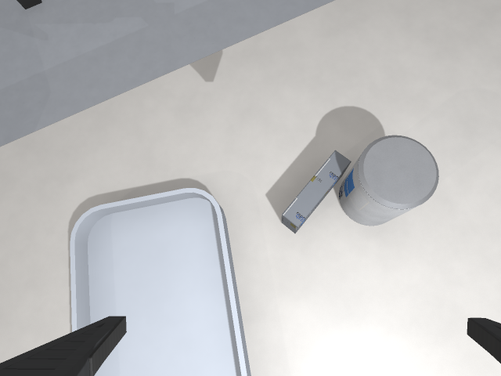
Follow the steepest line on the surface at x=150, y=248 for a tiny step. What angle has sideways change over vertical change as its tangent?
90 deg
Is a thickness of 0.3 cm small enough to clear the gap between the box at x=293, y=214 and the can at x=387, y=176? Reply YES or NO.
YES
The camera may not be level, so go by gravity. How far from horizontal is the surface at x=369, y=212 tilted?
90 deg
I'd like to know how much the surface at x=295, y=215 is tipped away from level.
0 deg
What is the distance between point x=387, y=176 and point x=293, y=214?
10.3 cm
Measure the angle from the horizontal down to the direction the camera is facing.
74 deg
